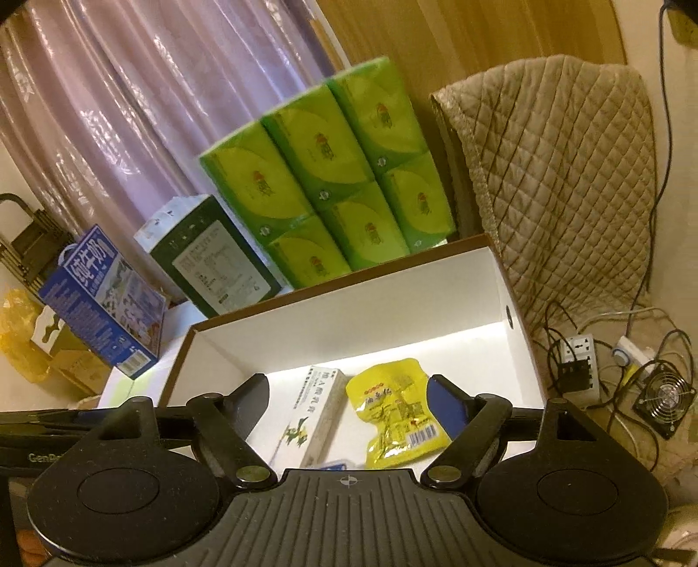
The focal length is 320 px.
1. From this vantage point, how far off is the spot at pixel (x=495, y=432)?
7.1 centimetres.
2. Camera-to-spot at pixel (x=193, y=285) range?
43.1 centimetres.
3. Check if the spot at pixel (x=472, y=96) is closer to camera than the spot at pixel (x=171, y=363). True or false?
True.
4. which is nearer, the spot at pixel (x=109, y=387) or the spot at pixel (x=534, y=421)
The spot at pixel (x=534, y=421).
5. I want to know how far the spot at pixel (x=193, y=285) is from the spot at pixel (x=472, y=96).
47.0 centimetres.
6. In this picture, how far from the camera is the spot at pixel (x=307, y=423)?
30.7 centimetres.
